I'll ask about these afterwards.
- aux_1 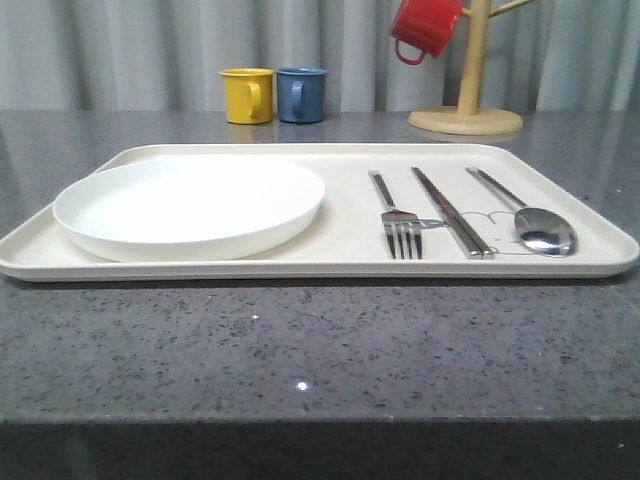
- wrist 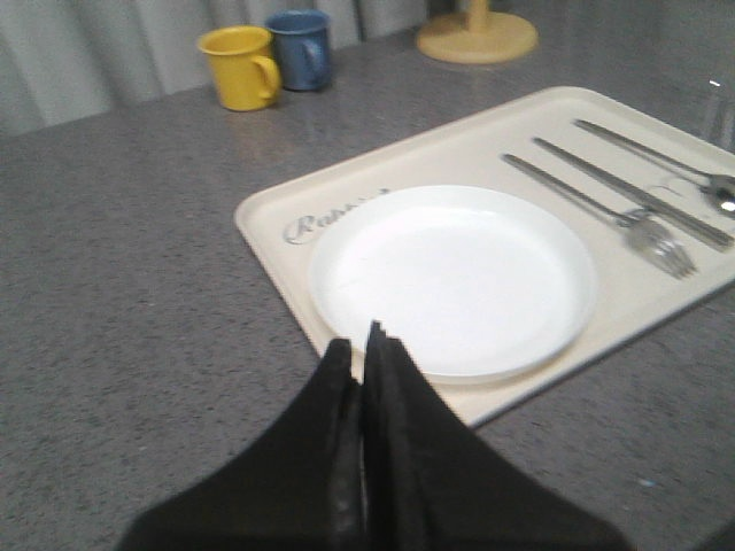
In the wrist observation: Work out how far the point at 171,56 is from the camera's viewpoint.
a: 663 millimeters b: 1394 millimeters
a: 663 millimeters
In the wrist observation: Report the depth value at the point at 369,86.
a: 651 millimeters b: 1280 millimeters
a: 651 millimeters
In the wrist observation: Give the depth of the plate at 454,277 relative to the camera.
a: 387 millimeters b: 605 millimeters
a: 387 millimeters
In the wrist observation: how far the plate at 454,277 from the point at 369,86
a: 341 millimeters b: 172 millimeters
a: 341 millimeters
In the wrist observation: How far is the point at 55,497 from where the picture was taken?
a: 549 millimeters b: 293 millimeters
b: 293 millimeters
